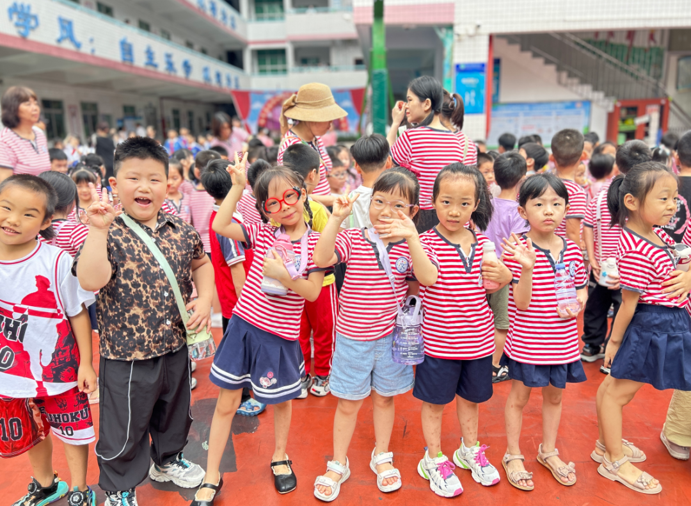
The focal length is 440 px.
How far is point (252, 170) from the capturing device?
8.57 feet

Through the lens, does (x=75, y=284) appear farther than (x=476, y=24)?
No

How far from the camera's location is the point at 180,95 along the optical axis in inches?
773

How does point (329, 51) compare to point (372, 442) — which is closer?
point (372, 442)

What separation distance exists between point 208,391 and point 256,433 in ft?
2.14

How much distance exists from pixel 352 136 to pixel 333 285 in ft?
38.0

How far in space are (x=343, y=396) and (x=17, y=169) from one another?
3805 millimetres

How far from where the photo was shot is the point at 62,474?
2303 millimetres

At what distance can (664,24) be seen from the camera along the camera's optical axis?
29.0ft

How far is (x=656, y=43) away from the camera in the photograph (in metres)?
12.5

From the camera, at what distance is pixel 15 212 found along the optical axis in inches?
69.6

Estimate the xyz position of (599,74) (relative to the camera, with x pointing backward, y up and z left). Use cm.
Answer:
(-1263, 506, -722)

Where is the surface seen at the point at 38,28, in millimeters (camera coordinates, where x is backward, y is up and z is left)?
(-9406, 4740, 6498)

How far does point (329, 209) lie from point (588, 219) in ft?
6.58

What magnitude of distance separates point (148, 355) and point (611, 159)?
13.8 ft

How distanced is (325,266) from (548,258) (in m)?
1.03

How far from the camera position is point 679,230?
2795 mm

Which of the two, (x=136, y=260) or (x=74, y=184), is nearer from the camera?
(x=136, y=260)

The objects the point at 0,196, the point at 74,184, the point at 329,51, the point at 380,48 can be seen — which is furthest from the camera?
the point at 329,51

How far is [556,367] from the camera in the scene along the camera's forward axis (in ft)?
6.79

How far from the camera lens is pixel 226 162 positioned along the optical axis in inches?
108

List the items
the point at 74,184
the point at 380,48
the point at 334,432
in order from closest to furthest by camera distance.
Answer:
the point at 334,432
the point at 74,184
the point at 380,48

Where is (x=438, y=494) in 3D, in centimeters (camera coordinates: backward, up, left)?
(-208, -113, -44)
